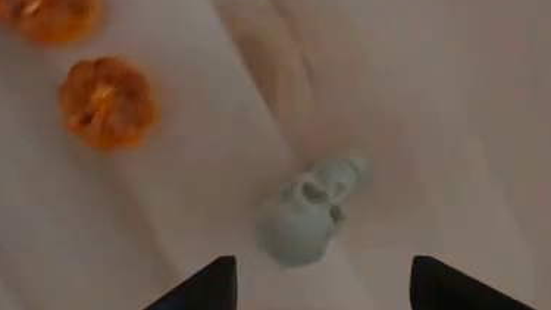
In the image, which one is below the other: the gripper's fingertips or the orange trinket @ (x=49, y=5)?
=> the gripper's fingertips
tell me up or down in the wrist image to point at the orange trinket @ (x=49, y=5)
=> up
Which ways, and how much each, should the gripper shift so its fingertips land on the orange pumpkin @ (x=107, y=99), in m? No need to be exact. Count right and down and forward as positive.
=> [-0.05, -0.04, +0.02]
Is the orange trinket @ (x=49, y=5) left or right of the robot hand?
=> left
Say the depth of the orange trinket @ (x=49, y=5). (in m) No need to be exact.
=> 0.11
